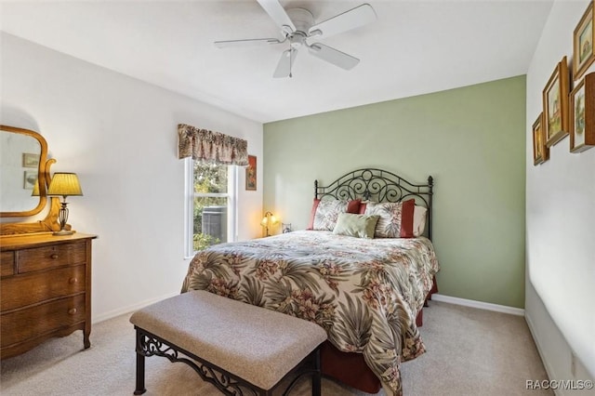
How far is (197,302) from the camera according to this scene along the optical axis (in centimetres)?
187

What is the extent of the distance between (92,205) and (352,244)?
251 cm

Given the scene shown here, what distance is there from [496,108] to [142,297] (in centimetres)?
438

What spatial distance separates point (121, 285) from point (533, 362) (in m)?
3.64

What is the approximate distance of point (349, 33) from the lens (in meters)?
2.21

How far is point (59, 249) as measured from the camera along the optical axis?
6.86ft

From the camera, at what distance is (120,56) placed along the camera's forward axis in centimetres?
256

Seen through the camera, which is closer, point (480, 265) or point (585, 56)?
point (585, 56)

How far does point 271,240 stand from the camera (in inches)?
111

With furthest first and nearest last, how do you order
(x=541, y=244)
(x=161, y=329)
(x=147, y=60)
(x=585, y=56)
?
1. (x=147, y=60)
2. (x=541, y=244)
3. (x=161, y=329)
4. (x=585, y=56)

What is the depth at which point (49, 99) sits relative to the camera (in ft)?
7.97

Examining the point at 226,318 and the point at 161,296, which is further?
the point at 161,296

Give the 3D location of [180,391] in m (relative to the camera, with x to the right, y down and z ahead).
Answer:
(-0.72, 1.19, 1.72)

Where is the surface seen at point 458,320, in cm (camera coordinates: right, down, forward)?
(158, 120, 275)

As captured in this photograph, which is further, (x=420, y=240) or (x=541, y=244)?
(x=420, y=240)

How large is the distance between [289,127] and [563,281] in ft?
12.5

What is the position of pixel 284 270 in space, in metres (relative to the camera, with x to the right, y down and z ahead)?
(-0.08, 0.49, 1.89)

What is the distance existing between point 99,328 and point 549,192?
3.78m

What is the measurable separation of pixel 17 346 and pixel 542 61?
14.2 ft

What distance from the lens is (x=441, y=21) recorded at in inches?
80.7

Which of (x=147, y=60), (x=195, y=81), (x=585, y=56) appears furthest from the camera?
(x=195, y=81)

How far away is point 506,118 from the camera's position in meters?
2.98

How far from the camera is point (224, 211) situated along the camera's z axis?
425 cm
